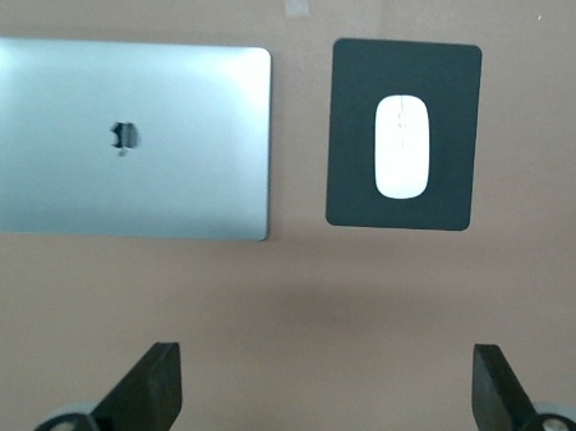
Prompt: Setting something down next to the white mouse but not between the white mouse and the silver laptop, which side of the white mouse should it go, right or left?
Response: right

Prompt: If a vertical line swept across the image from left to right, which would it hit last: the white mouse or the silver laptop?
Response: the white mouse

